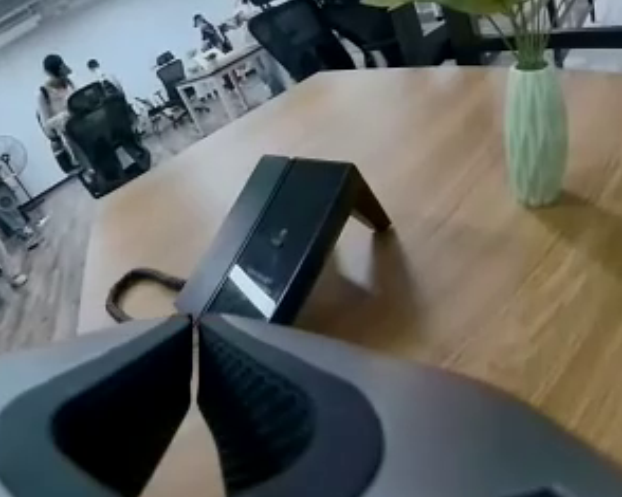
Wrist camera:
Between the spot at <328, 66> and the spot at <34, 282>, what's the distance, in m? 2.735 m
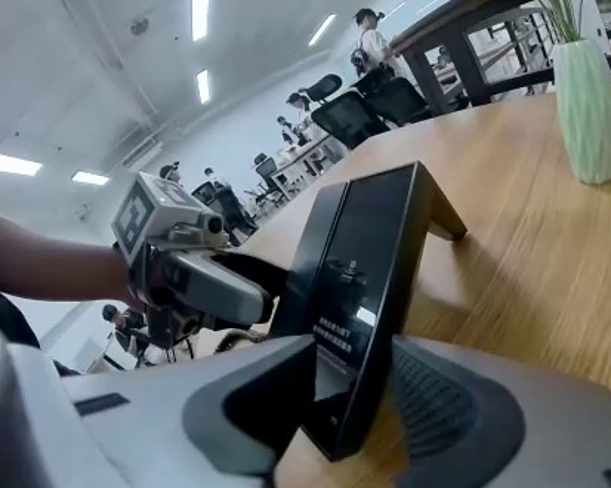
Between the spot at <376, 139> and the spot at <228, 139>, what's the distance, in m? 4.722 m
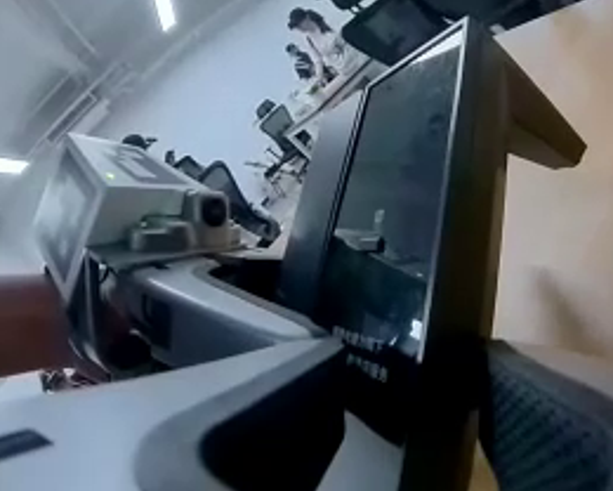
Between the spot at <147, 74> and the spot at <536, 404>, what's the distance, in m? 5.612 m
